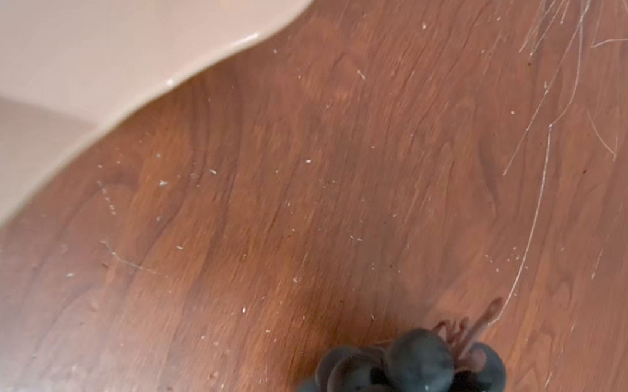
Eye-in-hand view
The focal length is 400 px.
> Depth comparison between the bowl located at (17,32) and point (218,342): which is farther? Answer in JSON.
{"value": "point (218,342)"}
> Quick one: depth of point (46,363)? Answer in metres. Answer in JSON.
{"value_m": 0.15}
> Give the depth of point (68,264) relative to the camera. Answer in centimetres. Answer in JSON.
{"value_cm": 15}
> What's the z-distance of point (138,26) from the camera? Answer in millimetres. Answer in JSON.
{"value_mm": 109}
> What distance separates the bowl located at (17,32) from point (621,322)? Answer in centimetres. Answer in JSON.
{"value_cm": 36}
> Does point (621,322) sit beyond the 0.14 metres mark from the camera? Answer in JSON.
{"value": true}
